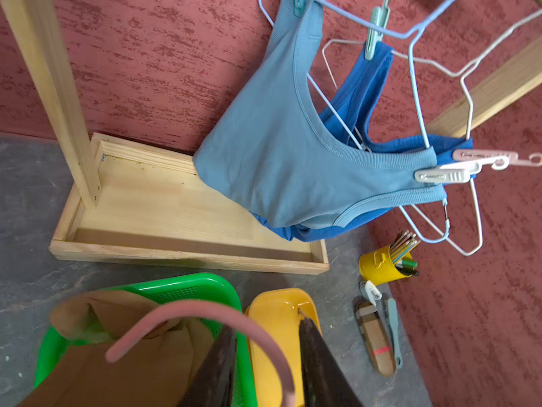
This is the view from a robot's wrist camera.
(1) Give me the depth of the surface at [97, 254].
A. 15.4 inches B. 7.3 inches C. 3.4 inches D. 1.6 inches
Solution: A. 15.4 inches
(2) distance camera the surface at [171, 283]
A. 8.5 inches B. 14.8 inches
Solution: B. 14.8 inches
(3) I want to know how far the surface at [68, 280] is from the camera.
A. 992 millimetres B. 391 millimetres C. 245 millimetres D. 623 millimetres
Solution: B. 391 millimetres
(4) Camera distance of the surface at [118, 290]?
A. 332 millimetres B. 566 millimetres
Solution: A. 332 millimetres
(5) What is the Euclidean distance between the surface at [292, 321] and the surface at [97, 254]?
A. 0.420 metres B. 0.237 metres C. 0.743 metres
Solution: A. 0.420 metres
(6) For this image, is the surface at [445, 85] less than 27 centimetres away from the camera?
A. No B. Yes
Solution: A. No
